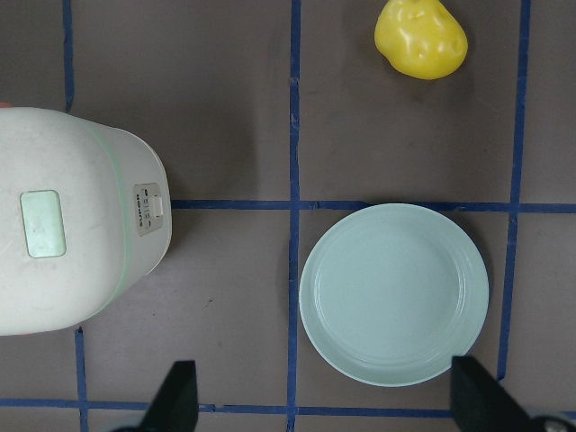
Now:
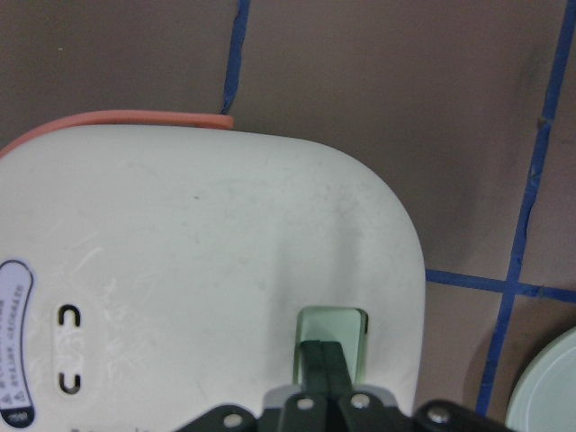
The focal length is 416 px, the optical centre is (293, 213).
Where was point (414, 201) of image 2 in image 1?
[212, 152]
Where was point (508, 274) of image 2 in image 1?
[291, 195]
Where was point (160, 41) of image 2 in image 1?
[18, 68]
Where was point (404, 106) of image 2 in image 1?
[191, 85]
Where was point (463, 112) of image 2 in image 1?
[233, 83]
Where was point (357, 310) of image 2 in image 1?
[52, 191]
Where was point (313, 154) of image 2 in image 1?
[21, 112]
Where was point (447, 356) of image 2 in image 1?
[259, 263]
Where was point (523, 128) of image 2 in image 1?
[278, 87]
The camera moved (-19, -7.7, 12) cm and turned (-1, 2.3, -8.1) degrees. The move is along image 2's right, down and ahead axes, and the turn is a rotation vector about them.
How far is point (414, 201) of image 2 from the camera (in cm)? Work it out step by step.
Same point in image 1: (212, 152)
Lens distortion: small
Corrected for the turn = (212, 152) rotated by (1, -2.3, 8.1) degrees = (204, 132)
Shift in x = 204 - 414 = -210 px
Pixels from centre = 204 - 293 = -89 px
Depth = (focal length * move right - pixels from centre * move ahead) / shift = (416 * (-19) - (-89) * 12) / (-210) = (-7904 - (-1068)) / (-210) = -6836 / (-210) = 32.6 cm
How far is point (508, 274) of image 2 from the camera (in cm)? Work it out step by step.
Same point in image 1: (291, 195)
Lens distortion: small
Corrected for the turn = (291, 195) rotated by (1, -2.3, 8.1) degrees = (277, 186)
Shift in x = 277 - 508 = -231 px
Pixels from centre = 277 - 293 = -16 px
Depth = (focal length * move right - pixels from centre * move ahead) / shift = (416 * (-19) - (-16) * 12) / (-231) = (-7904 - (-192)) / (-231) = -7712 / (-231) = 33.4 cm
